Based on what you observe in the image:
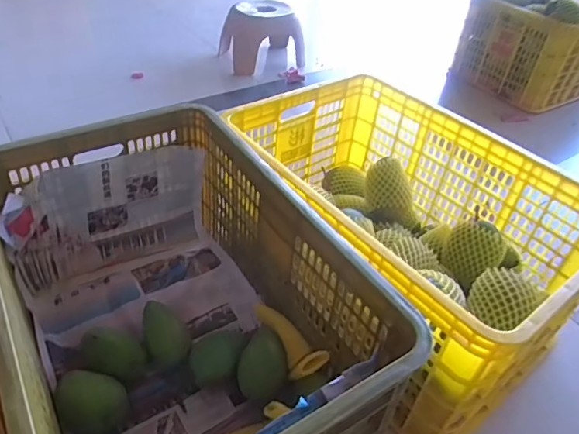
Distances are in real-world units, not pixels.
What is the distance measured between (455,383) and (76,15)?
220.5 centimetres

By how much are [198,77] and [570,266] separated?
4.130 feet

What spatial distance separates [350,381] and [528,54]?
1331 mm

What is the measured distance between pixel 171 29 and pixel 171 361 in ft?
4.934

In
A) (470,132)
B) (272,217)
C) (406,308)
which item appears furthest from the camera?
(470,132)

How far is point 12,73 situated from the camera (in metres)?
1.445

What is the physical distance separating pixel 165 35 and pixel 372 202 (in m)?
1.261

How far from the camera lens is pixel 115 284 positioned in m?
0.875

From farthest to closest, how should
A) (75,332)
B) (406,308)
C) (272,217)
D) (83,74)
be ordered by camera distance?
(83,74)
(75,332)
(272,217)
(406,308)

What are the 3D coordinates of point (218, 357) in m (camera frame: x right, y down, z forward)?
(-0.108, 0.210, 0.719)

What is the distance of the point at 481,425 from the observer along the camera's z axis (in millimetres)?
768

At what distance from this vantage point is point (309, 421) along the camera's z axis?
1.453ft

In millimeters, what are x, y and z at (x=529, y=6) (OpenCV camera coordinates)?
(715, -629, 1416)

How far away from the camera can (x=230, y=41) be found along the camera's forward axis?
1.643m

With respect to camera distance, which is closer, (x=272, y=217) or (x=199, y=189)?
(x=272, y=217)

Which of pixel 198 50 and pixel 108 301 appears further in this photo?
pixel 198 50

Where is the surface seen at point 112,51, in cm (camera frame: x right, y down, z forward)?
(-65.7, -61.1, 169.7)

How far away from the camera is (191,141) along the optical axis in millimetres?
871

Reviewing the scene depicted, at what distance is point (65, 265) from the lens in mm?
877

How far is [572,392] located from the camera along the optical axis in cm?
84.3

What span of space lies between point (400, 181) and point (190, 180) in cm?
41.3

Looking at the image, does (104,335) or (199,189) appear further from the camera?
(199,189)

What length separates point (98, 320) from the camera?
82.2 cm
